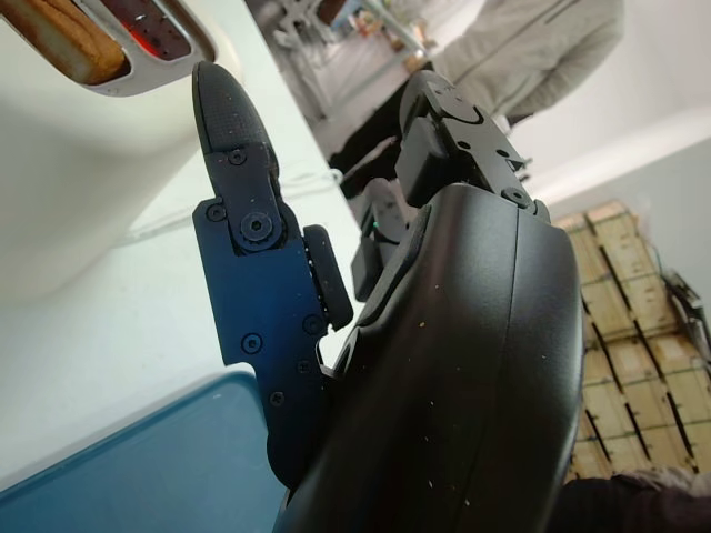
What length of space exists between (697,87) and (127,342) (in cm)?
390.9

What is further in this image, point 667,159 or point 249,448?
point 667,159

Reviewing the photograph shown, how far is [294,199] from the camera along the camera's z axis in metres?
0.45

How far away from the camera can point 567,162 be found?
10.096ft

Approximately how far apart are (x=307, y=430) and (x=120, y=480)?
19.5 cm

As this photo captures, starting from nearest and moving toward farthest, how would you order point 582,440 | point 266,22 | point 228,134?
point 228,134 → point 266,22 → point 582,440

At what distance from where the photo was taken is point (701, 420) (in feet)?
7.25

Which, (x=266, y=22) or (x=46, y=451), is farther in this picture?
(x=266, y=22)

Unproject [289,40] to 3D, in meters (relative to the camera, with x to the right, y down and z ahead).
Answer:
(-0.377, -1.542, 2.328)

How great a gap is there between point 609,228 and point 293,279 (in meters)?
3.50

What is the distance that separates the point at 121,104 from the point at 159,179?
0.05m

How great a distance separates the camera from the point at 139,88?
117 millimetres

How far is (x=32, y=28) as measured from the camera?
0.319ft

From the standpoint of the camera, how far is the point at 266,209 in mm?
75

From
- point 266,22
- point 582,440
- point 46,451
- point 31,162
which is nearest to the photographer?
point 31,162

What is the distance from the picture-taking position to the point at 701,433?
2206 millimetres

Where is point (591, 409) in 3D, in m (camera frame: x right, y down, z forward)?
(1.904, 1.139, 2.532)

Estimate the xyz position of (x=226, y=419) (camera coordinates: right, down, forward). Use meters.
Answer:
(-0.088, 0.119, 0.250)

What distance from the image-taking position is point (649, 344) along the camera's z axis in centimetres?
239.3

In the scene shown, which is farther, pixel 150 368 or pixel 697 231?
pixel 697 231

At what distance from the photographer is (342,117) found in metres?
2.41

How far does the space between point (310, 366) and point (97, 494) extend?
0.651 ft

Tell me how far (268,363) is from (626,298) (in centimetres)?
323.7
